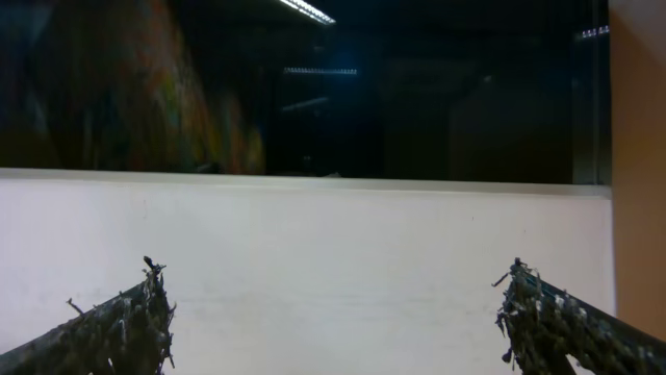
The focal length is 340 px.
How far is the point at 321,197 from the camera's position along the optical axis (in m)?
0.641

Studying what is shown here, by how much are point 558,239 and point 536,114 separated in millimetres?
259

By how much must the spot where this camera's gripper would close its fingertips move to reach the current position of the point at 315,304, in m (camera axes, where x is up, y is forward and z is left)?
(-0.186, 0.533, 0.026)

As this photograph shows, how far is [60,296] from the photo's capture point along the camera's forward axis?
0.627m

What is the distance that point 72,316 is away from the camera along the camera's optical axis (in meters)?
0.625

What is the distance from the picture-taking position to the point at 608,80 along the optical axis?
0.649 metres

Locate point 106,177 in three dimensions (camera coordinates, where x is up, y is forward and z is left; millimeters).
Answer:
(16, 645, 430)

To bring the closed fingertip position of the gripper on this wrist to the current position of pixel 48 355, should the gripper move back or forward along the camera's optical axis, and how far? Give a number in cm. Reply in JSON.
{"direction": "back", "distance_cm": 3.3}

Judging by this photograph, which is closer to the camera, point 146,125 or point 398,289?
point 398,289

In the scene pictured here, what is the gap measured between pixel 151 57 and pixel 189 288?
47.8cm

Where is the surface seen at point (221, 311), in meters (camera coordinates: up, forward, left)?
(-0.234, 0.626, 0.202)

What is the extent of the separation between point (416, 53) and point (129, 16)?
0.607 m

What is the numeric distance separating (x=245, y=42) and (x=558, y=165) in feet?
2.298

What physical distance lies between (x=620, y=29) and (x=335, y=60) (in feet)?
1.769

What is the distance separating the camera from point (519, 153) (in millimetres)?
697

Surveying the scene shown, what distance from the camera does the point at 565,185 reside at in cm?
65.8

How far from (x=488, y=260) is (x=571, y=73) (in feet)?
1.402

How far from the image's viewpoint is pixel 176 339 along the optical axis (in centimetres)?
62.3

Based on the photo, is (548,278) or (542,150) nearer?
(548,278)

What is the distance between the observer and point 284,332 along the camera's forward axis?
62.5cm

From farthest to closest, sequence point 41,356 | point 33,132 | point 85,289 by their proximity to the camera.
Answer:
point 33,132
point 85,289
point 41,356

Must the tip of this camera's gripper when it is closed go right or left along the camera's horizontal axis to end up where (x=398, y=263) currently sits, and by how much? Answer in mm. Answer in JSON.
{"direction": "right", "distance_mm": 128}

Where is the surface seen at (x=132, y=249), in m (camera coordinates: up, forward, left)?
(-0.120, 0.633, 0.372)

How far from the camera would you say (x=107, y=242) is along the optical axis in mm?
633

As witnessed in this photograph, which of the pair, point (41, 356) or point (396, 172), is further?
point (396, 172)

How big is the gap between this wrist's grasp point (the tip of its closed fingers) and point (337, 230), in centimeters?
54.5

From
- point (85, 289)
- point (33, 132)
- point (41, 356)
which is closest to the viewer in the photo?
point (41, 356)
